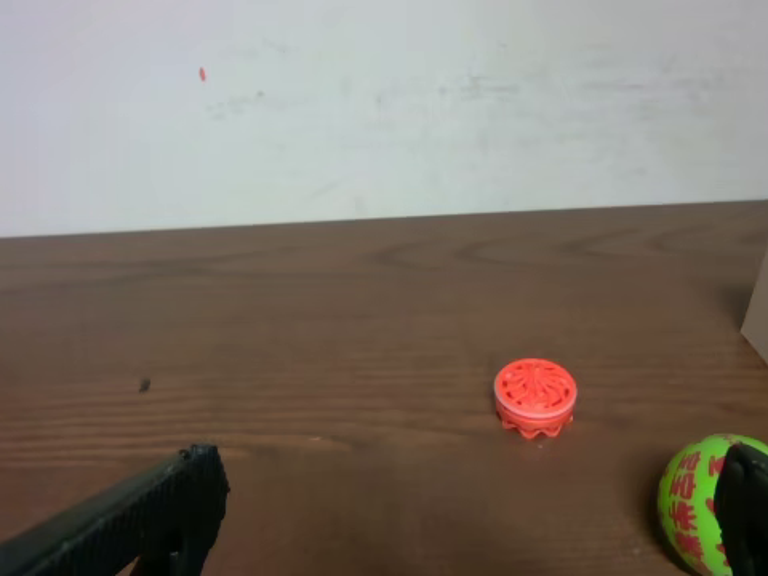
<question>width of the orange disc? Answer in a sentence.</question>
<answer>It measures about 1.9 in.</answer>
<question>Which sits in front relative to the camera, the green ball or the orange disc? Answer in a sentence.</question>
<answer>It's the green ball.</answer>
